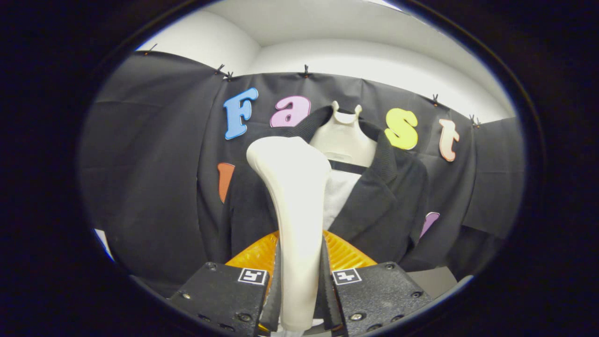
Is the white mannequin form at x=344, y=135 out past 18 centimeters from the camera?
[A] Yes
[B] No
[A]
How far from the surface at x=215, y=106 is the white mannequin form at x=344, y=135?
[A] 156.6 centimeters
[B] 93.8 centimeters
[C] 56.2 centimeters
[B]
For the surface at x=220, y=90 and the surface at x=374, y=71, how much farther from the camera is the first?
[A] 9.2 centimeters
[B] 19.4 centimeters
[B]
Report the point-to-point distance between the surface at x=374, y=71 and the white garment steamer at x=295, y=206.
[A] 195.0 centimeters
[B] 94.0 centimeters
[B]
